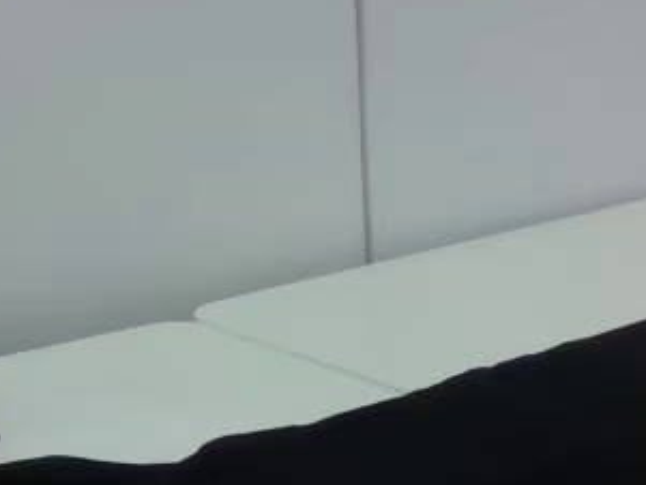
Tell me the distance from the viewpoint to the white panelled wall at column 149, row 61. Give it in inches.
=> 35.2 inches
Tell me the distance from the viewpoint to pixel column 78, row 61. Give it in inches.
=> 34.1 inches
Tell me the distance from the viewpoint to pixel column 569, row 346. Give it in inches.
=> 29.8 inches
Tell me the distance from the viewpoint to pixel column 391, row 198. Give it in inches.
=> 40.1 inches
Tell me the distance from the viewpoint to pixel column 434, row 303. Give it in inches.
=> 34.2 inches
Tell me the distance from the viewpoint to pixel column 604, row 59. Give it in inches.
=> 43.7 inches
